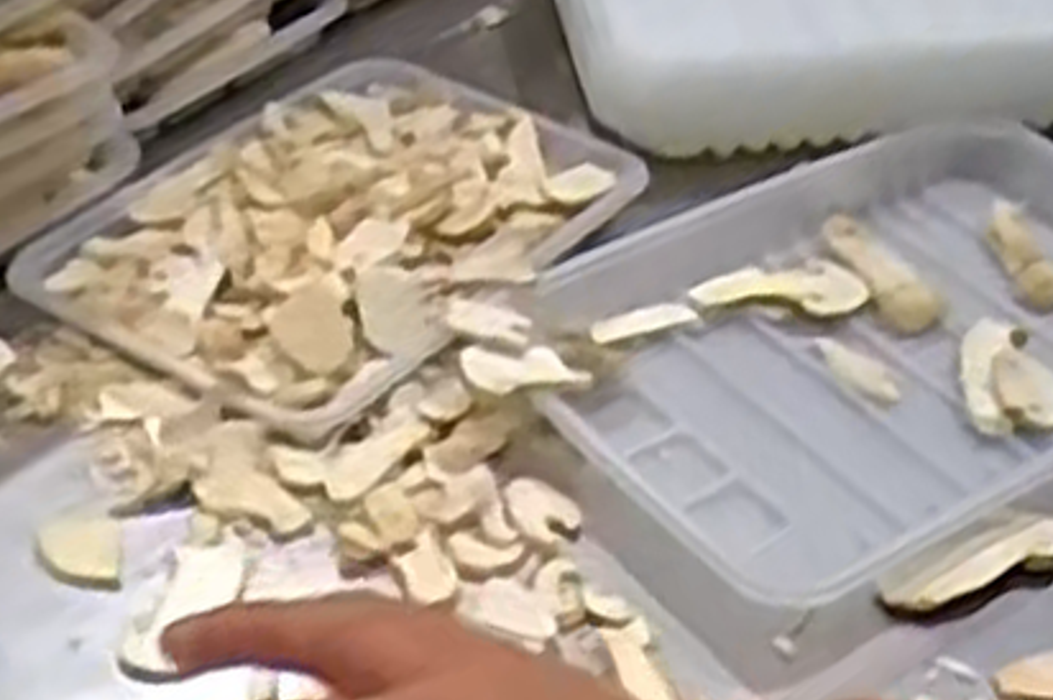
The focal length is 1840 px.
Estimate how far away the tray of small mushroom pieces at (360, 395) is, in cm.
61.5
